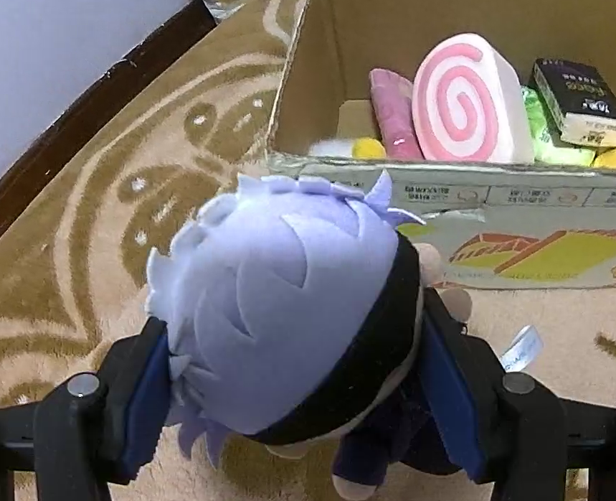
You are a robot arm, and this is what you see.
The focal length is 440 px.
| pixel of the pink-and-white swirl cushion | column 465, row 110 |
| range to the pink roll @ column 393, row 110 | 23.9cm |
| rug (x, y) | column 34, row 290 |
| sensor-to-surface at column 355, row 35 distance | 25.0cm |
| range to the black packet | 20.3cm |
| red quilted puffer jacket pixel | no red quilted puffer jacket in this image |
